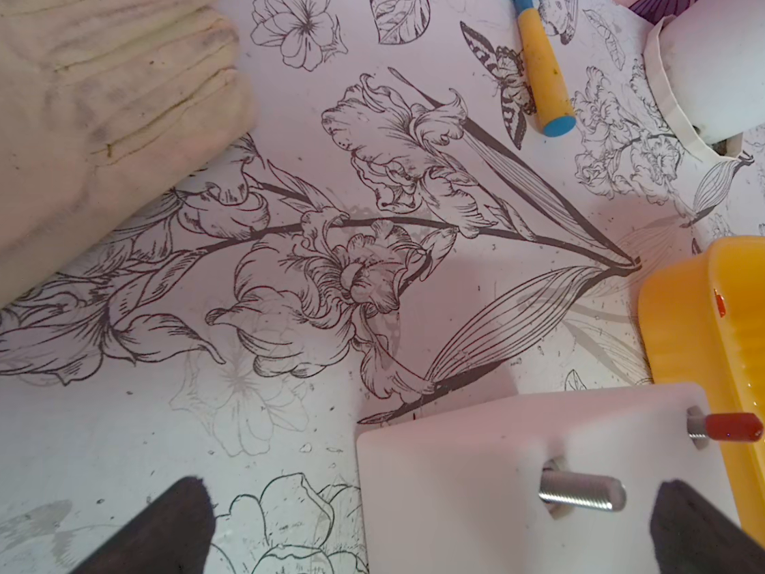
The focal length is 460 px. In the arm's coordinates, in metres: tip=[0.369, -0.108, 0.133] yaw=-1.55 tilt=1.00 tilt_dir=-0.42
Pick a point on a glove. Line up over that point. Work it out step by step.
Glove: pixel (22, 87)
Spot straight below the gripper: (273, 479)
Error right in the image: about -0.113 m
Error up in the image: about 0.129 m
Image right, in the arm's axes = (cos(yaw), sin(yaw)) = (cos(-1.55), sin(-1.55)) = (0.021, -1.000)
Image up, in the arm's axes = (-sin(yaw), cos(yaw)) = (1.000, 0.021)
Move = error right * image right + error up * image up = -0.113 * (0.021, -1.000) + 0.129 * (1.000, 0.021) = (0.127, 0.116) m
New position = tip + move = (0.369, -0.108) + (0.127, 0.116) = (0.496, 0.008) m
Length of the move = sqrt(0.127^2 + 0.116^2) = 0.172 m
Lined up already (within 0.02 m)? 0.172 >= 0.02, so no
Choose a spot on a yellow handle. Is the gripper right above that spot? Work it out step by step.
Yellow handle: pixel (555, 110)
Spot straight below the gripper: (273, 479)
Error right in the image: about 0.168 m
Error up in the image: about 0.229 m
Image right, in the arm's axes = (cos(yaw), sin(yaw)) = (cos(-1.55), sin(-1.55)) = (0.021, -1.000)
Image up, in the arm's axes = (-sin(yaw), cos(yaw)) = (1.000, 0.021)
Move = error right * image right + error up * image up = 0.168 * (0.021, -1.000) + 0.229 * (1.000, 0.021) = (0.233, -0.163) m
New position = tip + move = (0.369, -0.108) + (0.233, -0.163) = (0.602, -0.271) m
Length of the move = sqrt(0.233^2 + (-0.163)^2) = 0.284 m
Lined up (within 0.02 m)? 0.284 >= 0.02, so no
